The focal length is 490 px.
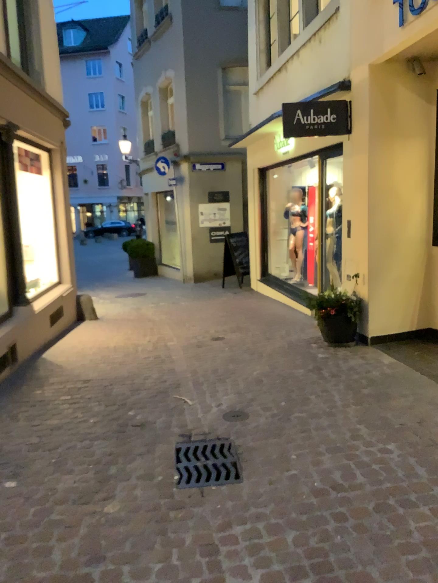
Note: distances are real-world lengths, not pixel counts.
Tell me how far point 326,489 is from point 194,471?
2.50 ft

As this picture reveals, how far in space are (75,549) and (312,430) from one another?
168cm

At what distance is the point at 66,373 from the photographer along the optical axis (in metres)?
4.68

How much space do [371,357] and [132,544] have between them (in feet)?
10.5

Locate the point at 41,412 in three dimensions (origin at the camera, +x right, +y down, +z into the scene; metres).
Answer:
(-1.34, 0.97, 3.71)

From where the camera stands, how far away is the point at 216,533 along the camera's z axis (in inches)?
86.7

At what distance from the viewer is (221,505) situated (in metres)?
2.43

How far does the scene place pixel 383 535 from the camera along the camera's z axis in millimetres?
2109

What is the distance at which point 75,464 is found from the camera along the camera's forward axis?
2.87m

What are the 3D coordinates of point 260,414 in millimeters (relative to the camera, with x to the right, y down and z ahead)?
(306, 945, 3561)

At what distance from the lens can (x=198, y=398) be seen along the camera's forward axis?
3.96 m

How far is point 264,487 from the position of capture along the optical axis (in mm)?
2578

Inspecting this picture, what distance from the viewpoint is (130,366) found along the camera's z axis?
488 centimetres

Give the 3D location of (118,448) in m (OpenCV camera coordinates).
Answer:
(-0.63, 1.03, 3.08)

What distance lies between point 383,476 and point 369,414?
83 centimetres

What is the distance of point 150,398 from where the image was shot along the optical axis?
3.98 meters
